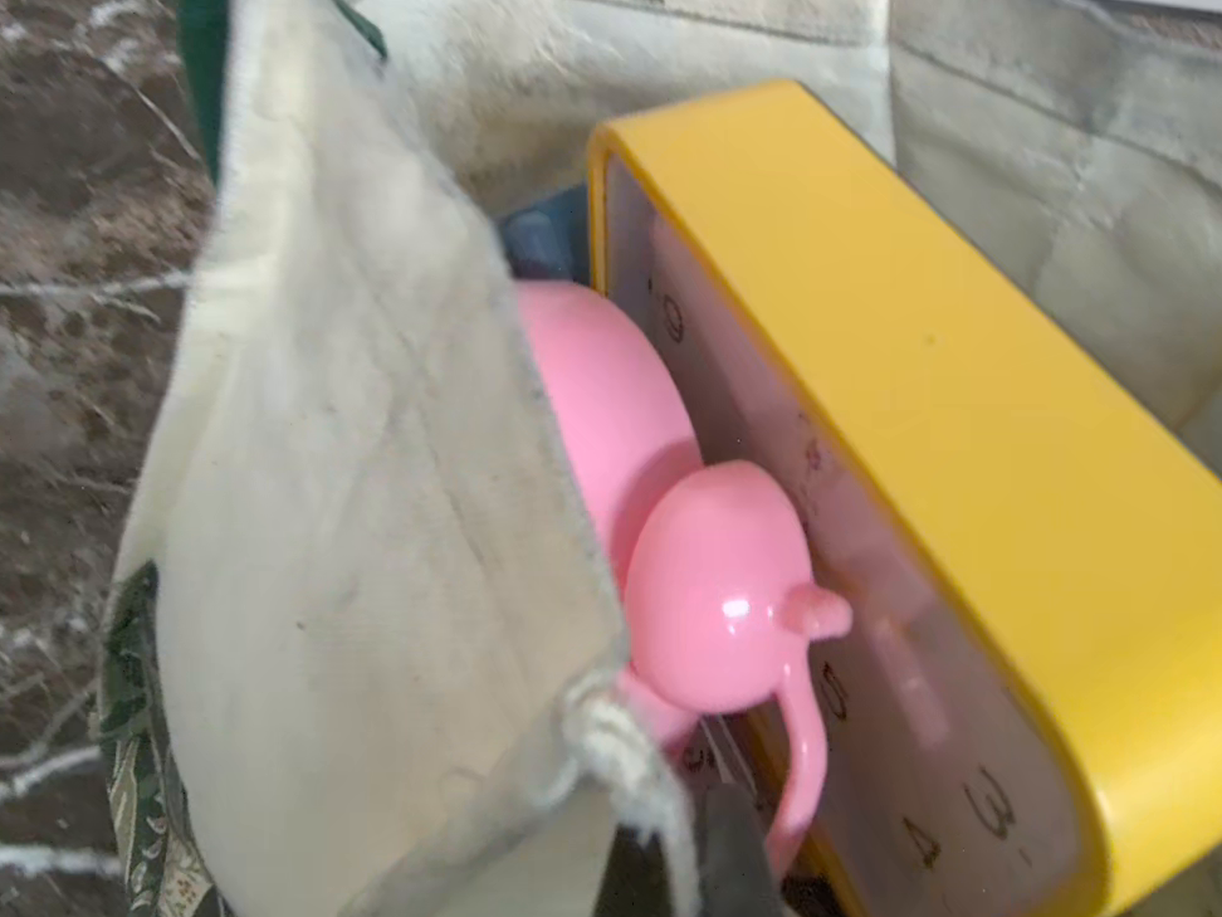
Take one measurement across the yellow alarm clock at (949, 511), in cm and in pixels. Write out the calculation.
Physical size ≈ 14.0 cm
Opposite edges: (717, 99), (1160, 884)
Size in the image = √((1160 − 717)² + (884 − 99)²) = 901 px
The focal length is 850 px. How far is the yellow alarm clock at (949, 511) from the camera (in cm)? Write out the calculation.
Distance = focal length × physical size ÷ size in the image = 850 × 14.0 ÷ 901 = 13.2 cm
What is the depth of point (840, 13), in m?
0.20
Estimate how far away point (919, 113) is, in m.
0.20
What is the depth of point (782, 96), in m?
0.18
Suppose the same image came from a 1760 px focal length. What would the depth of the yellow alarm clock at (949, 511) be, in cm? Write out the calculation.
Distance = focal length × physical size ÷ size in the image = 1760 × 14.0 ÷ 901 = 27.3 cm
